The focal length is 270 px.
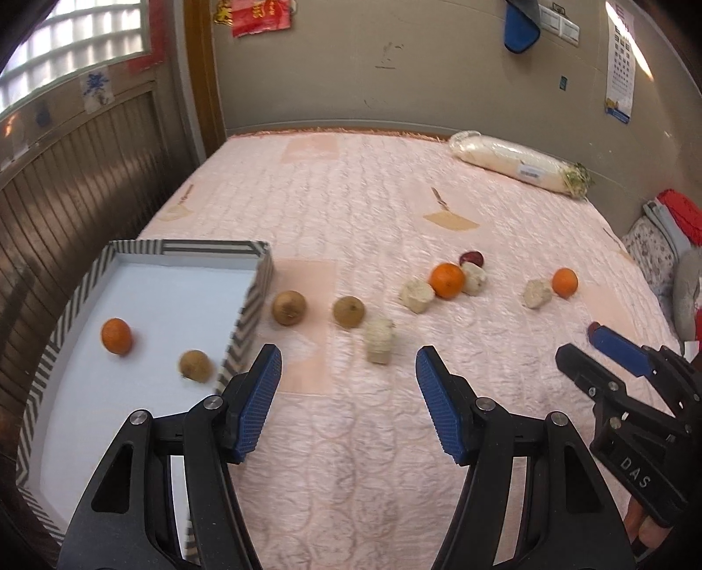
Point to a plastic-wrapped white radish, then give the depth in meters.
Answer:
[518, 165], 0.393 meters

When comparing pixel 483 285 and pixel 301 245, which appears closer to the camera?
pixel 483 285

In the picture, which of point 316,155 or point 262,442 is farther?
point 316,155

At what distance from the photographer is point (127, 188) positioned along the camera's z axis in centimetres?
38.2

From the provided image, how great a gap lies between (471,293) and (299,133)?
0.505m

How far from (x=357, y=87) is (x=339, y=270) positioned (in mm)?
607

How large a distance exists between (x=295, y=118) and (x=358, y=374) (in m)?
0.724

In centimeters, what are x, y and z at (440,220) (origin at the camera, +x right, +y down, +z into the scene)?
(11.7, -8.3, 32.0)

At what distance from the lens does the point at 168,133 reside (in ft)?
1.533

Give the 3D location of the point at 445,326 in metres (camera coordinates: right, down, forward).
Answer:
(0.083, 0.034, 0.218)

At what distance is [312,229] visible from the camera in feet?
0.979

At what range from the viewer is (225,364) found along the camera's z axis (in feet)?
0.508

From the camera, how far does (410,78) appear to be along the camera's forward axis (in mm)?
546

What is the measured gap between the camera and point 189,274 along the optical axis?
0.818 feet

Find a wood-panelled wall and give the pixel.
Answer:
(66, 211)

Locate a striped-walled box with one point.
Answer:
(184,248)

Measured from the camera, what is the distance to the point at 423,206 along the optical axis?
0.339 meters

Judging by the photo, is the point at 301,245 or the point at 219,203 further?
the point at 219,203

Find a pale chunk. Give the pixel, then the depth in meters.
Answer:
[380, 341], 0.180 meters

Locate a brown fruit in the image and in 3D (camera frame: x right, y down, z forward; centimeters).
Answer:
(196, 365), at (-11.1, 5.8, 17.2)

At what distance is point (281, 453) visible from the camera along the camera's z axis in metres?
0.150

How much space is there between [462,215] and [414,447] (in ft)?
0.953
